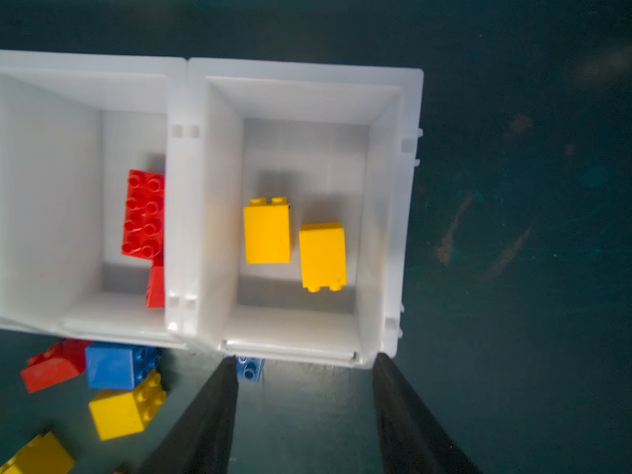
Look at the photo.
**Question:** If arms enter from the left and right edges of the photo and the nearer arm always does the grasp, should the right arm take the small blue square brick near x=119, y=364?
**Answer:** No.

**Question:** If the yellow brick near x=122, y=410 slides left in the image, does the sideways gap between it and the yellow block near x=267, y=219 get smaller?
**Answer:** No.

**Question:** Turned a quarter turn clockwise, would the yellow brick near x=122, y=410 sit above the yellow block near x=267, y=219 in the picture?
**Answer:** Yes.

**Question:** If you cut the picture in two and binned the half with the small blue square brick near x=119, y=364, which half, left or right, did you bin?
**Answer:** Left.

